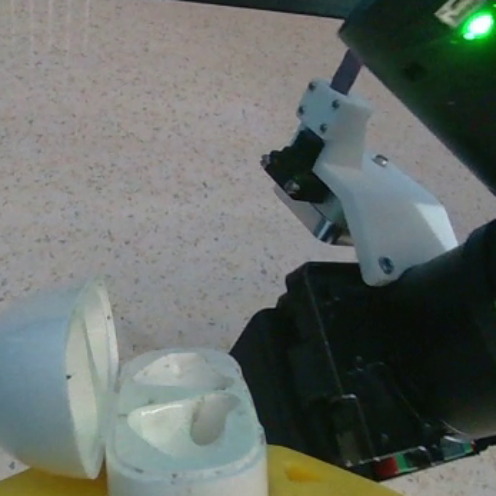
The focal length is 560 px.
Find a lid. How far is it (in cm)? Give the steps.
Location: (46, 358)
Edge pixels: (28, 465), (56, 291)
Size in the image = sqrt((56 - 28)**2 + (465 - 291)**2) = 176 px
Physical size ~ 2.2 cm
Distance = focal length * physical size / size in the image = 560 * 2.2 / 176 = 7.0 cm
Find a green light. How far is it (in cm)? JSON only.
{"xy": [480, 23], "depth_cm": 9.6}
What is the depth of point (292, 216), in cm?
41.0
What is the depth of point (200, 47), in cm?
52.5
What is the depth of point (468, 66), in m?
0.10
